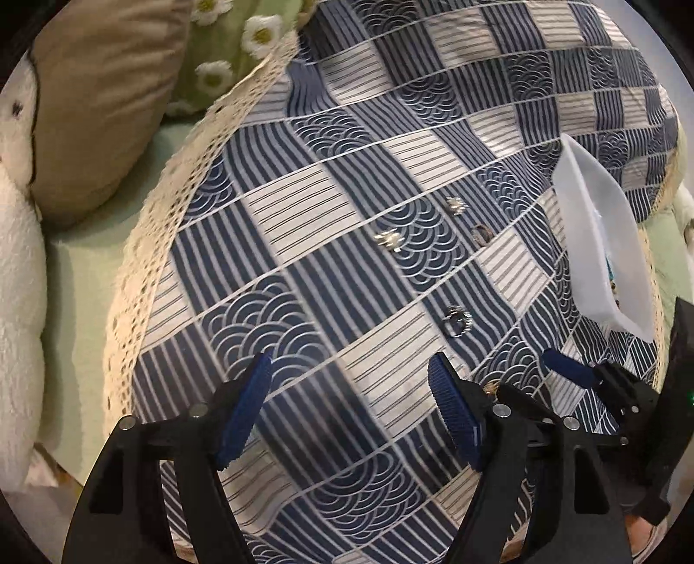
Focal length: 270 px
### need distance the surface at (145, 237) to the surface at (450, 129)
Roughly 0.349 m

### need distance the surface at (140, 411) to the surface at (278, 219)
Roughly 0.186 m

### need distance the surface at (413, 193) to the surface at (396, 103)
Roughly 0.149 m

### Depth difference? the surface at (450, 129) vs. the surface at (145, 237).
Roughly 0.116 m

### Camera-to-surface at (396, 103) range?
Roughly 0.272 m

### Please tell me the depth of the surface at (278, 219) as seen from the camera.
Roughly 0.201 m

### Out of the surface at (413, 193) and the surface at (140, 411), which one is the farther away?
The surface at (413, 193)

